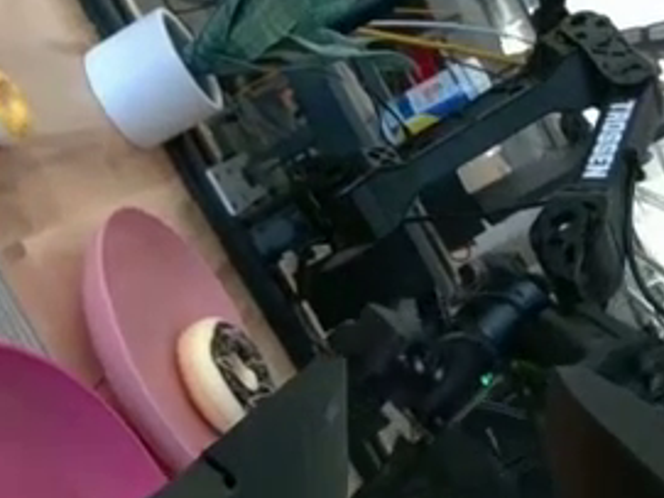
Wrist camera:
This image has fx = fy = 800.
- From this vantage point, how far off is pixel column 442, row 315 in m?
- Pixel column 442, row 315 sits 0.579m from the camera.
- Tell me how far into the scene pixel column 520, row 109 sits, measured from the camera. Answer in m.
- The depth of pixel column 520, row 109 is 0.714m.
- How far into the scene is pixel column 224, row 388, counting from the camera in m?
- The camera is separated from pixel column 224, row 388 by 0.552m.
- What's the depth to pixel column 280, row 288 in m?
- Pixel column 280, row 288 has a depth from the camera of 0.859m.
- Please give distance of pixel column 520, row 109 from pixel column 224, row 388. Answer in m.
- A string stretched from pixel column 520, row 109 to pixel column 224, row 388 would measure 0.369m.
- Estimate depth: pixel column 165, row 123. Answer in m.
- The image puts pixel column 165, row 123 at a depth of 0.729m.
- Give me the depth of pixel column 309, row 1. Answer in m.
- The camera's distance to pixel column 309, row 1 comes out to 0.675m.
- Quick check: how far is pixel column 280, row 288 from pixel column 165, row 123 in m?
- The segment joining pixel column 280, row 288 and pixel column 165, row 123 has a length of 0.223m.
